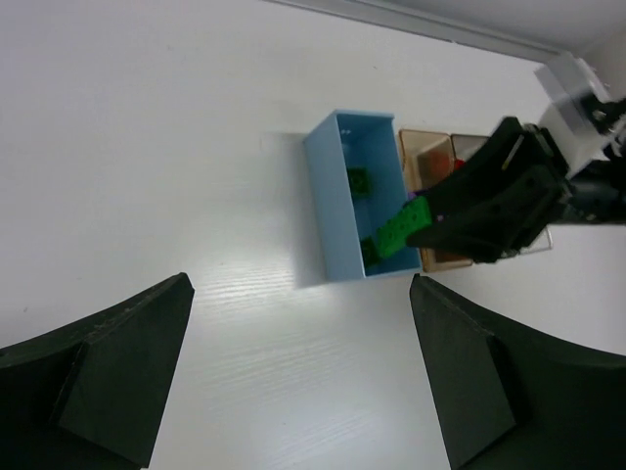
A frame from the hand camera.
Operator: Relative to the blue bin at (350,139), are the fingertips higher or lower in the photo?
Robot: lower
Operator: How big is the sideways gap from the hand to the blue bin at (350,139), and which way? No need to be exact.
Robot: 5 cm to the right
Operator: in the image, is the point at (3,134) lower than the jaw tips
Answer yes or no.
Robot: no
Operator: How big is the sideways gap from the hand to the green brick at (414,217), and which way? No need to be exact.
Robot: 10 cm to the right
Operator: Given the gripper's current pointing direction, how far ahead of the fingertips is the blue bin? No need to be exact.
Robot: 29 cm
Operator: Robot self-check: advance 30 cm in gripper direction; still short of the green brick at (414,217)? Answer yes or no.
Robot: no
